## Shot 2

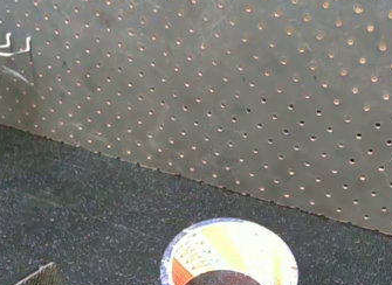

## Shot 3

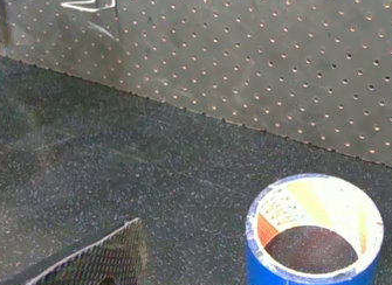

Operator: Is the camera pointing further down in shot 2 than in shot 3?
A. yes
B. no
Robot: B.
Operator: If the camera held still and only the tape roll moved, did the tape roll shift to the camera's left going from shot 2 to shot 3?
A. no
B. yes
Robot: A.
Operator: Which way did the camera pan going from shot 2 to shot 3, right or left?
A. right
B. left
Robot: B.
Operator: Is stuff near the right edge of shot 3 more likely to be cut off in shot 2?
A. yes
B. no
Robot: B.
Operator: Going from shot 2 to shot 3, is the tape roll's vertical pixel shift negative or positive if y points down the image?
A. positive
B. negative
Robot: B.
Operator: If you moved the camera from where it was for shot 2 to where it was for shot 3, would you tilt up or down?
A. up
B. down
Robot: B.
